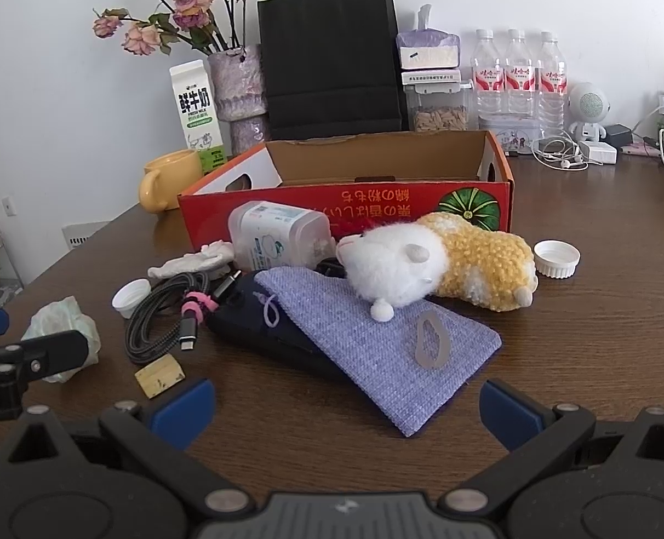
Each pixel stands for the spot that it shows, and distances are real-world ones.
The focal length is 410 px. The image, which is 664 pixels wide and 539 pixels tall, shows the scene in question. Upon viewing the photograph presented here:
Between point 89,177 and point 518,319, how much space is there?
127.3 centimetres

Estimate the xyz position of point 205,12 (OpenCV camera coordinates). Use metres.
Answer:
(-0.231, -0.463, 0.604)

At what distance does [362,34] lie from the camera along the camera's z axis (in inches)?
24.48

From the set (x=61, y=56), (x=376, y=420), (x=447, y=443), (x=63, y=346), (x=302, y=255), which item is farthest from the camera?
(x=61, y=56)

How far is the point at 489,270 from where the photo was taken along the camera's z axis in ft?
0.816

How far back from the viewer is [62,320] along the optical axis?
0.257 metres

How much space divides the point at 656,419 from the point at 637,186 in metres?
0.568

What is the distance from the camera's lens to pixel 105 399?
0.255 metres

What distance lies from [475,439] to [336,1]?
2.321ft

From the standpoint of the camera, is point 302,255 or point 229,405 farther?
point 302,255

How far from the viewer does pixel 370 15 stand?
0.599 m

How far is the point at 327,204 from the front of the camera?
35.9cm

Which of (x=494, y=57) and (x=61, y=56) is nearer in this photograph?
(x=494, y=57)

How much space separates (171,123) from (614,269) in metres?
0.987

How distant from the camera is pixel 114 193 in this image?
1.101 m

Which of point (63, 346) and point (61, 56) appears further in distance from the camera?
point (61, 56)

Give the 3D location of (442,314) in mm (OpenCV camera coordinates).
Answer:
(73, 29, 260)

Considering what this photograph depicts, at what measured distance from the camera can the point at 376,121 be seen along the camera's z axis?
2.273 feet

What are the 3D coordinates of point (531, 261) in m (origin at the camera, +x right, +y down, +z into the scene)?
(0.135, -0.006, 0.253)

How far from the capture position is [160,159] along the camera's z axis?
642 mm

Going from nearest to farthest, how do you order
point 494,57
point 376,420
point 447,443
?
point 447,443
point 376,420
point 494,57

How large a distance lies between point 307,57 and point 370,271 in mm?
589

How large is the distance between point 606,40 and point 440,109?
396 millimetres
